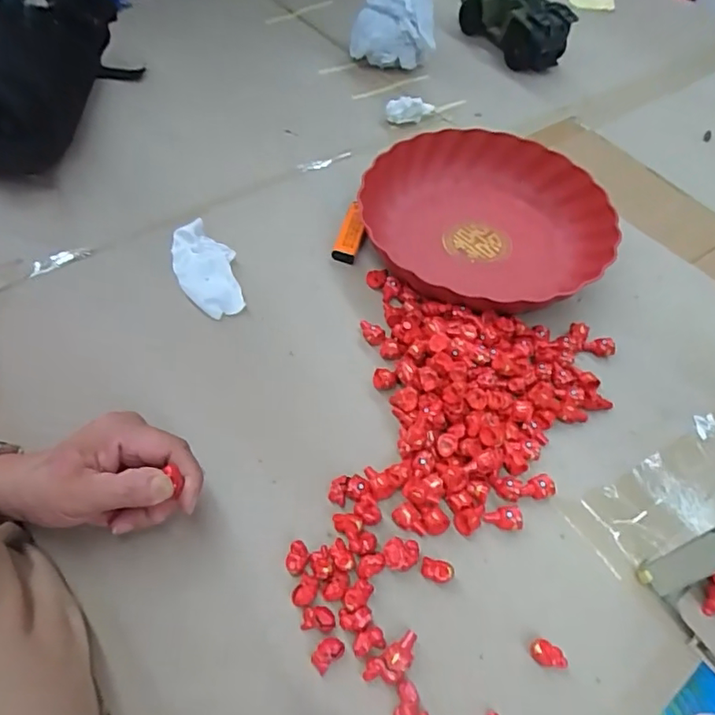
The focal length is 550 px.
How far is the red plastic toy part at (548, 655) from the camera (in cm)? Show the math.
Opposite edges: (530, 643), (567, 667)
Real span ≈ 2.8 cm
Span in pixels = √((567 − 530)² + (667 − 643)²) = 44 px
Depth = focal length × real span ÷ span in pixels = 550 × 2.8 ÷ 44 = 35.0 cm
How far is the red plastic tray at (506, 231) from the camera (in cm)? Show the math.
Opposite edges: (362, 218), (619, 218)
Real span ≈ 25.8 cm
Span in pixels = 619 − 362 = 257 px
Depth = focal length × real span ÷ span in pixels = 550 × 25.8 ÷ 257 = 55.2 cm
